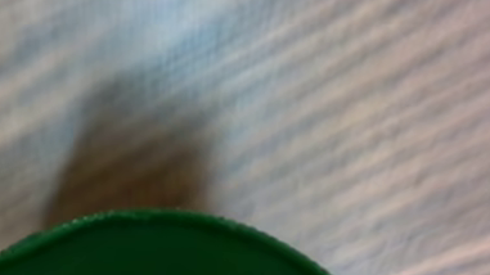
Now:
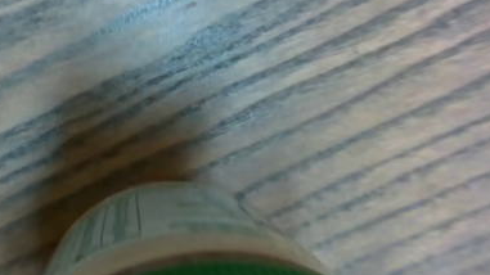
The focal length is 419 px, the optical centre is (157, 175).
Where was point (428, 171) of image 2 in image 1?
[397, 136]
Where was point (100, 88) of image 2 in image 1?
[113, 86]
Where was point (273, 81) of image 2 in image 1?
[255, 70]
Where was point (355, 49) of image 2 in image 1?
[320, 38]
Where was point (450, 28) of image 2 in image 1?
[404, 13]
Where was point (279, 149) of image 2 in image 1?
[265, 126]
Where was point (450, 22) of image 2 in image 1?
[403, 7]
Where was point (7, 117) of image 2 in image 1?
[39, 116]
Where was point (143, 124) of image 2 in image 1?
[150, 113]
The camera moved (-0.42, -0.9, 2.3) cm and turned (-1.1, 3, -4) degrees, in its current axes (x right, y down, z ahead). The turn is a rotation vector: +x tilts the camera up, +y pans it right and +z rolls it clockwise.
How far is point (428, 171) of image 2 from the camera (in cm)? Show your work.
Same point in image 1: (397, 136)
Lens distortion: small
With the camera's turn undone = (397, 136) rotated by (1.1, -3, 4) degrees = (371, 145)
Disparity in x = 371 − 428 = -57 px
Pixels from centre = 371 − 157 = 214 px
Depth = (focal length × move right − pixels from centre × move ahead) ÷ disparity = (419 × (-0.42) − 214 × 2.3) ÷ (-57) = (-175.98 − 492.2) ÷ (-57) = -668.18 ÷ (-57) = 11.7 cm
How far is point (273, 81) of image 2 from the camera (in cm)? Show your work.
Same point in image 1: (255, 70)
Lens distortion: small
With the camera's turn undone = (255, 70) rotated by (1.1, -3, 4) degrees = (240, 69)
Disparity in x = 240 − 273 = -33 px
Pixels from centre = 240 − 157 = 83 px
Depth = (focal length × move right − pixels from centre × move ahead) ÷ disparity = (419 × (-0.42) − 83 × 2.3) ÷ (-33) = (-175.98 − 190.9) ÷ (-33) = -366.88 ÷ (-33) = 11.1 cm
